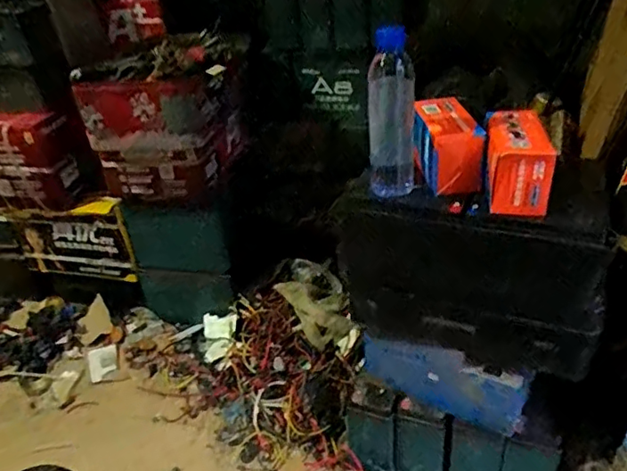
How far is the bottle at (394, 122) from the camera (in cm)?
68.9
